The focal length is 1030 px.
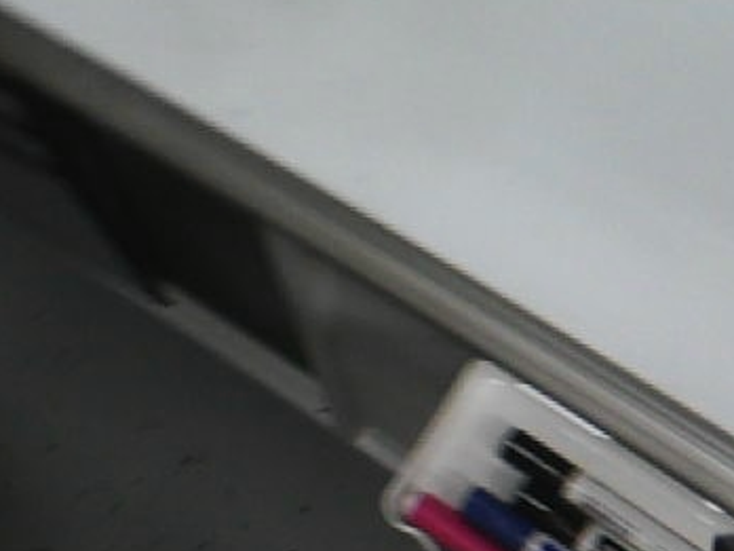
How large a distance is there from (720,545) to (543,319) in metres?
0.175

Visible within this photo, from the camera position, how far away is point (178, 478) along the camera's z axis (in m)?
1.152

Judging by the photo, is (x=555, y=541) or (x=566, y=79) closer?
(x=566, y=79)

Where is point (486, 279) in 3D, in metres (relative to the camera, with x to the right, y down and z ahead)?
(0.034, 0.001, 0.291)

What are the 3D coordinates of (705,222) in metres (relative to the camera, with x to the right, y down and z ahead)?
(0.083, -0.013, 0.253)

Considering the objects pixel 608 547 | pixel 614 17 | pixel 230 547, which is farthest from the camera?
pixel 230 547

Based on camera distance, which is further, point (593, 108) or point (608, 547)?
point (608, 547)

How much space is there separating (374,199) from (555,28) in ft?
0.241

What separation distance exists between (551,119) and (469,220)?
0.124ft

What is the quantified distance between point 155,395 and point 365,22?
3.184 ft

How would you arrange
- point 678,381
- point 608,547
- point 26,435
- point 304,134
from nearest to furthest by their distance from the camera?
point 678,381
point 304,134
point 608,547
point 26,435

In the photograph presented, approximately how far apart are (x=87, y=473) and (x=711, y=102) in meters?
1.036

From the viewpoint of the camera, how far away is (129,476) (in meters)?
1.158

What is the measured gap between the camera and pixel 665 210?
0.257 meters

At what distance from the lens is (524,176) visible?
10.80 inches

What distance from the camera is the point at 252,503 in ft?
3.712

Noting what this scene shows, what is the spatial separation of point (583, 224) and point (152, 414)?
98.3 centimetres

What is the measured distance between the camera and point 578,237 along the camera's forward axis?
0.890 feet

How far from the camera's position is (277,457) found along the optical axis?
3.784 ft

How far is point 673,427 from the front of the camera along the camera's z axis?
272 mm

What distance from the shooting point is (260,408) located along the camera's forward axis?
1181mm

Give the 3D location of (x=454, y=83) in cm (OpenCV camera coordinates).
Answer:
(2.3, -5.1, 27.7)

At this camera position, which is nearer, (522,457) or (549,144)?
(549,144)
